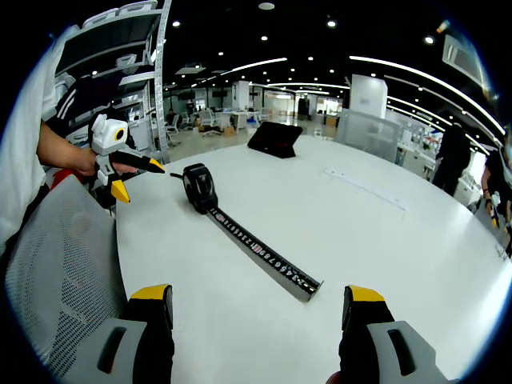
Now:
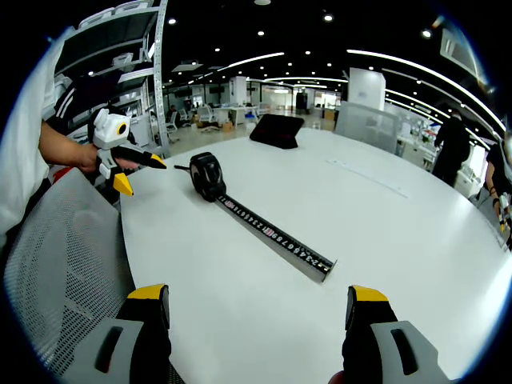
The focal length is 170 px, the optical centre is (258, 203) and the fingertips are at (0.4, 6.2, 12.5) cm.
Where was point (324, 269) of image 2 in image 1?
[310, 289]
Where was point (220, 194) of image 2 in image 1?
[211, 206]
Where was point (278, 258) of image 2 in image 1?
[264, 275]
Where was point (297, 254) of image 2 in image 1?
[283, 272]
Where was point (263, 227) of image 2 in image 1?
[252, 243]
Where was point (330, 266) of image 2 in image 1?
[316, 287]
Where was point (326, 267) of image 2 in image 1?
[312, 287]
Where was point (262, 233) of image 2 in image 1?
[250, 249]
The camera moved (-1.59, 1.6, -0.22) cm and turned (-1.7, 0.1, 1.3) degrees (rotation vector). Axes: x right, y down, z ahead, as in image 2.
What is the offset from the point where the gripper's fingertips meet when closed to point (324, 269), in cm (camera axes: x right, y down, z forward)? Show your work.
Match in image 1: (310, 289)
Lens distortion: too large to triangulate
Depth by eye ≈ 17.8 cm
Right of the camera ≈ 7.8 cm
Down from the camera ≈ 7.7 cm
From the fingertips = (right, down, depth) - fingertips = (7.8, 7.7, 17.8) - (0.4, 6.2, 12.5) = (7.4, 1.5, 5.3) cm
Between the fingers? no
